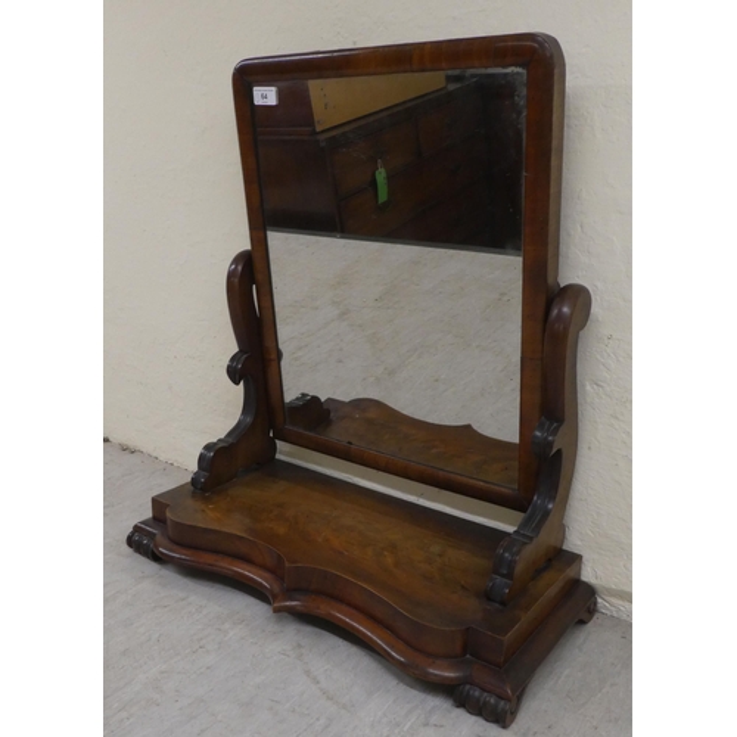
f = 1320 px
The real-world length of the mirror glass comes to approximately 1.6 feet.
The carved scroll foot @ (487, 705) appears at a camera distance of 5.0 feet.
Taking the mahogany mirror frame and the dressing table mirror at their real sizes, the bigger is the dressing table mirror.
